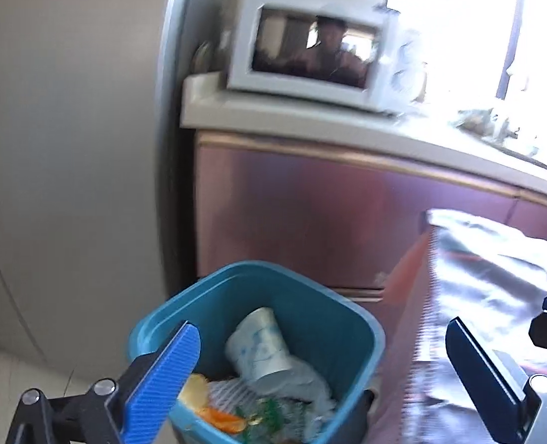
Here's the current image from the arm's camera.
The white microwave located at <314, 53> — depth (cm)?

61.1

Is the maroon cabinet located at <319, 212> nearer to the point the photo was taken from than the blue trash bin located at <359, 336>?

no

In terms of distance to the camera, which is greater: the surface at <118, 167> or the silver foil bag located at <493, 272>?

surface at <118, 167>

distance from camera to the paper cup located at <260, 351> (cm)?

30.0

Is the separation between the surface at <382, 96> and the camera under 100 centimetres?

yes

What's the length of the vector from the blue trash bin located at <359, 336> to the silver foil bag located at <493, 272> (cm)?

15.9

